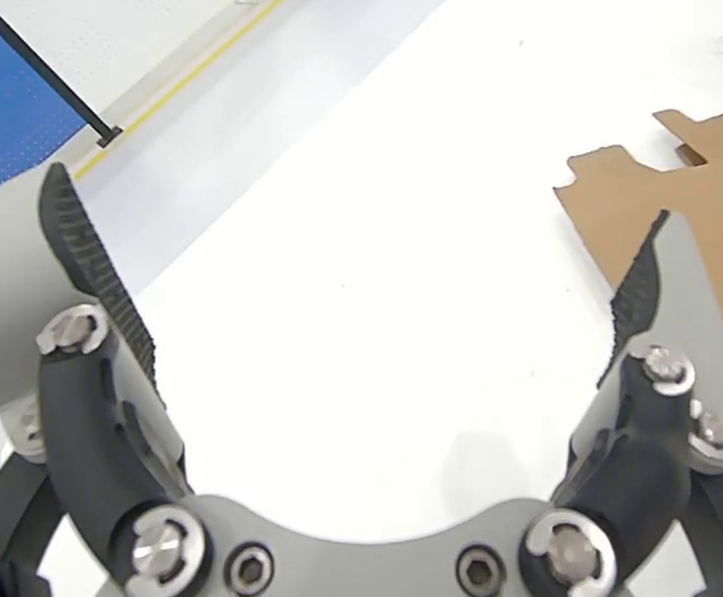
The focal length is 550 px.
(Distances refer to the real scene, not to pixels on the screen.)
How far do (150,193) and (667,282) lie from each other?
2.116 metres

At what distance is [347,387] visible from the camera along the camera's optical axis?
0.349 metres

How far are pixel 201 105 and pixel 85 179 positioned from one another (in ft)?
2.064

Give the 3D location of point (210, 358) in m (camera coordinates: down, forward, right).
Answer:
(0.044, 0.416, -0.111)

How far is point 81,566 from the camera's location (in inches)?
14.33

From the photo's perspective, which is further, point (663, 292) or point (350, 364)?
point (350, 364)

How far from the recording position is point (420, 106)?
0.474 metres

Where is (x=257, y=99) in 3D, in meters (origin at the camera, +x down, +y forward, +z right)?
(-0.778, 2.058, -0.413)

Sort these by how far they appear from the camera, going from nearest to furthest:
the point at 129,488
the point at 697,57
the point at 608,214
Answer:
the point at 129,488
the point at 608,214
the point at 697,57

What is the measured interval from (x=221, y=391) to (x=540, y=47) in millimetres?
382

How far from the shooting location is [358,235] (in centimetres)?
41.7

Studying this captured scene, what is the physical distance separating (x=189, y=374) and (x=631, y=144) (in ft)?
1.146

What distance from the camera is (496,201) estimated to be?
0.372 meters

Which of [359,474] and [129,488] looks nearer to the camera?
[129,488]

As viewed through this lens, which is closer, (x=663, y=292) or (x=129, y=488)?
(x=129, y=488)

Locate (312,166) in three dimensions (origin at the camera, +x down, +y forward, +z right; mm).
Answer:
(-122, 497, -46)

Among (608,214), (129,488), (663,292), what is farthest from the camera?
(608,214)

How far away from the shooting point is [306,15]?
7.633ft

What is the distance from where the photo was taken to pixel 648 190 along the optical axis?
11.73 inches

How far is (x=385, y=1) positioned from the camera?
6.741 feet

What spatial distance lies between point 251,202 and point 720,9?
16.46 inches

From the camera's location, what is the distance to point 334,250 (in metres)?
0.420

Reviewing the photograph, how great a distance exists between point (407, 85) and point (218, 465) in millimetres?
363
